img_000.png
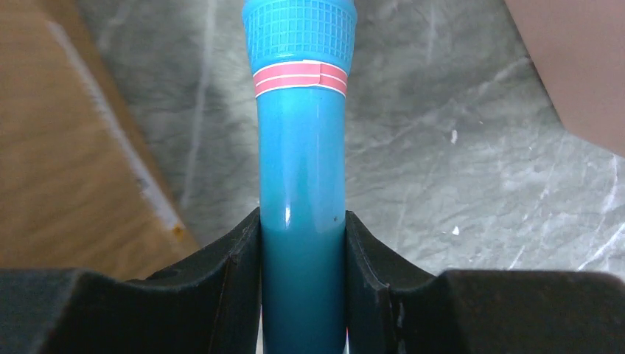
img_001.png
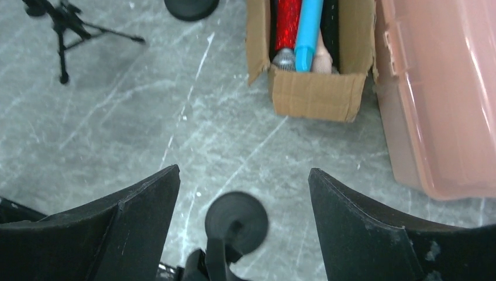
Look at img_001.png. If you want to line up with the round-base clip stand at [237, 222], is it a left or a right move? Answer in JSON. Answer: {"result": "left"}
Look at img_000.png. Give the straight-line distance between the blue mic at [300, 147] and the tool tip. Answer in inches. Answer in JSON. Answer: {"result_in": 1.8}
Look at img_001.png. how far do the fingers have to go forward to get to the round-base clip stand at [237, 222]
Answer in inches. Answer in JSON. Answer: {"result_in": 3.5}
